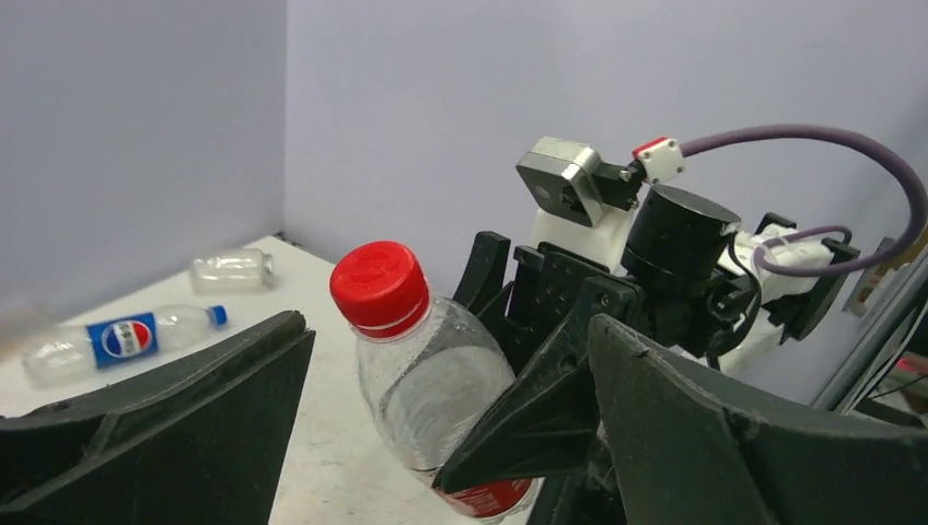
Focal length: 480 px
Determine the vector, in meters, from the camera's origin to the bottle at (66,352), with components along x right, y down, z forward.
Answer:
(-0.495, 0.106, 0.586)
